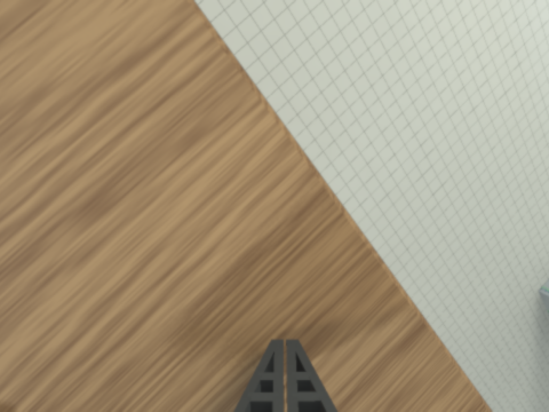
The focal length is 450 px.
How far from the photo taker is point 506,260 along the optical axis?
146.6cm

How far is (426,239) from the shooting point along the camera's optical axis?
4.214 feet

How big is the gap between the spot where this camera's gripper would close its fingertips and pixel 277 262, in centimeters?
3.2

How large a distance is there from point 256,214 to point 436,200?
1224 mm

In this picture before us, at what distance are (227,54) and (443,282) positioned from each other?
1395 mm

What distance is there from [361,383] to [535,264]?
1.640 meters

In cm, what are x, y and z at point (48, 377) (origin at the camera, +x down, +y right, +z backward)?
(4.2, -5.6, -11.1)

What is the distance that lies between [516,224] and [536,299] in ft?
1.200

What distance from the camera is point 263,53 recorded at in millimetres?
928

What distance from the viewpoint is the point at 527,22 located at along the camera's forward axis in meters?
1.201

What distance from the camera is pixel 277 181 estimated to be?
0.121 meters

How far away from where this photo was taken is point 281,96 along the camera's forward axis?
3.193 feet

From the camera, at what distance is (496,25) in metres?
1.160

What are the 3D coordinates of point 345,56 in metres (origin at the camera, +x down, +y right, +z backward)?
(-0.336, 0.161, -1.008)

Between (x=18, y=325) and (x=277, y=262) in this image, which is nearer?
(x=18, y=325)

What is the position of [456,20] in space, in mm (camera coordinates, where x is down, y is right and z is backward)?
(-459, 451, -1103)

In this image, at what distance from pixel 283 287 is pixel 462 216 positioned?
4.295 ft

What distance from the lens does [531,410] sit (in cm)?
182.5

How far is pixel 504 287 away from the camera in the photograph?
150.7 centimetres

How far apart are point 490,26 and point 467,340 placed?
98.6 centimetres

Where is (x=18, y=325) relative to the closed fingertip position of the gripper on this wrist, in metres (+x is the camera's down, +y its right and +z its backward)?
(-0.020, -0.063, 0.032)
